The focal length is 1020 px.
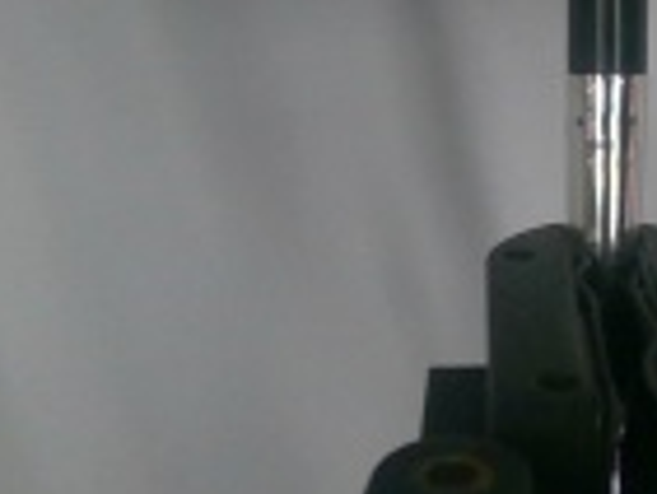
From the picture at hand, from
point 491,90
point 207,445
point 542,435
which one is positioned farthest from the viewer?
point 207,445

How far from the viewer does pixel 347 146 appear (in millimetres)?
154

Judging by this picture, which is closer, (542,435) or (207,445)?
(542,435)

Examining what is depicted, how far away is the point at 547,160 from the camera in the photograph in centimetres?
14.7

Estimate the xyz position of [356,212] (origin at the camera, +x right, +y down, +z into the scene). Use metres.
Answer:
(0.005, -0.005, 0.156)

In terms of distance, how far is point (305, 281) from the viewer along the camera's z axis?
160mm

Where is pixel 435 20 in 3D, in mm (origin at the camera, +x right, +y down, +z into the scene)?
(16, -33, 148)

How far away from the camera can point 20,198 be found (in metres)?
0.169

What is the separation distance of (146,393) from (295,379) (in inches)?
0.97

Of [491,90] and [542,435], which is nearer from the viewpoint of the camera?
[542,435]

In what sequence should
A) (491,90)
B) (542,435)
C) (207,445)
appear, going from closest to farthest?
(542,435), (491,90), (207,445)

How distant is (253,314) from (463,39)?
0.176ft

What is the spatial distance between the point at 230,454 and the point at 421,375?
34 millimetres

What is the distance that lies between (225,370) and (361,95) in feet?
0.160

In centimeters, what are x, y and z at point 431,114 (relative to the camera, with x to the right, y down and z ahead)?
(1.6, -2.0, 15.0)

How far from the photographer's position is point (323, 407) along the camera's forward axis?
0.163 metres

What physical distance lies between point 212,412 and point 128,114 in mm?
48

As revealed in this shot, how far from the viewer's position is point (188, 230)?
0.163m

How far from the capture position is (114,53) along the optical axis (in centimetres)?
16.1

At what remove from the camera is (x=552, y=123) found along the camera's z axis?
0.146 m

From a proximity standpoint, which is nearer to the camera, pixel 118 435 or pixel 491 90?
pixel 491 90

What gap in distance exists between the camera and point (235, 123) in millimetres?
158
